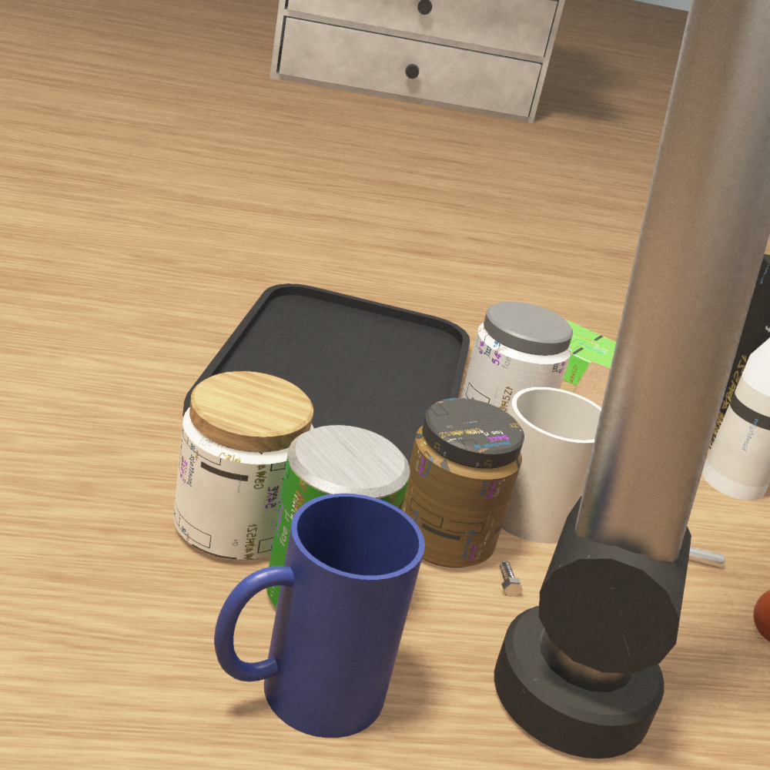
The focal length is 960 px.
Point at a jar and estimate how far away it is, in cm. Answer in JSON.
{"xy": [517, 353], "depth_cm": 80.7}
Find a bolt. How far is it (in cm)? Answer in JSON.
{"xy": [510, 580], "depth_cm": 65.6}
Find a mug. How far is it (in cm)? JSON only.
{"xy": [331, 614], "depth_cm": 48.6}
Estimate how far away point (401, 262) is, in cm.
116.0
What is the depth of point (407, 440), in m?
0.805
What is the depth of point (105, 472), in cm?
69.6
